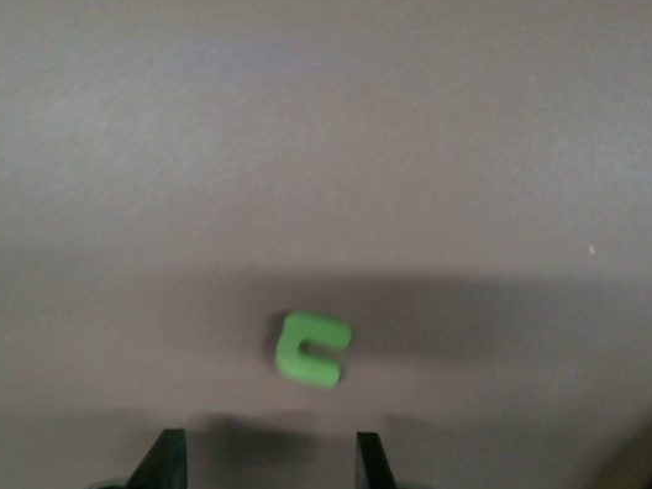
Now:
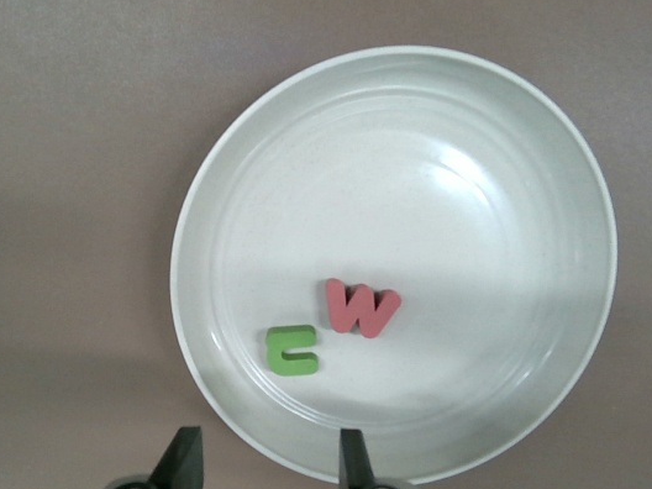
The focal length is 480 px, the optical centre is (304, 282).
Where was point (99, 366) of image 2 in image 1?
out of view
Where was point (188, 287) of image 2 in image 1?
out of view
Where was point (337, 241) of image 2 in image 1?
out of view
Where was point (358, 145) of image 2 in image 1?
out of view
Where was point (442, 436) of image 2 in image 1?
out of view
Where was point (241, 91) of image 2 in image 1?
out of view
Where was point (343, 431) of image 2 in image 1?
on the gripper
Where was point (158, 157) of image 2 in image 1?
[566, 479]
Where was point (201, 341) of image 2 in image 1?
out of view
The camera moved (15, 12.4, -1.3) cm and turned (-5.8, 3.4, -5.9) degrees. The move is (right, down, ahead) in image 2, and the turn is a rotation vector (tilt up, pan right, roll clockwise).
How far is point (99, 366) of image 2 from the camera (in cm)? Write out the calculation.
Same point in image 1: out of view, so can't triangulate
Estimated depth: about 23.5 cm
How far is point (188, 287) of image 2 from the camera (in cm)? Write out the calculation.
Same point in image 1: out of view, so can't triangulate
Estimated depth: about 21.0 cm
